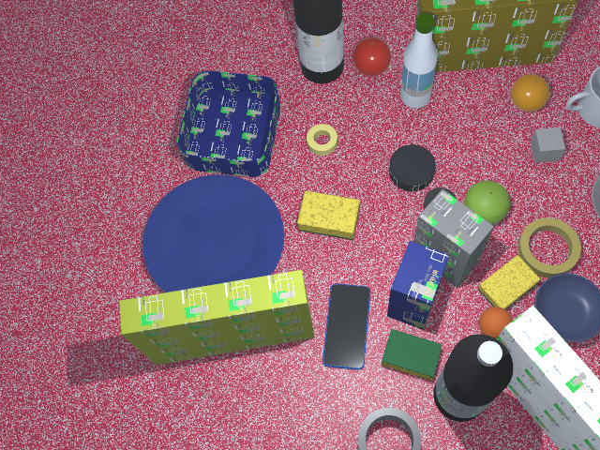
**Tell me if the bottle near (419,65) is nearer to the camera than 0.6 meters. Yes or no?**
No

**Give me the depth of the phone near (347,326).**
From the look of it, the phone near (347,326) is 1.29 meters from the camera.

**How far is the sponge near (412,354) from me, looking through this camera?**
The picture puts the sponge near (412,354) at a depth of 1.24 meters.

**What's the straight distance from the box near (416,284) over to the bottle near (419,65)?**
Measured point to point, the box near (416,284) and the bottle near (419,65) are 0.42 meters apart.

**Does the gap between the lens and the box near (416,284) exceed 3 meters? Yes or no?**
No

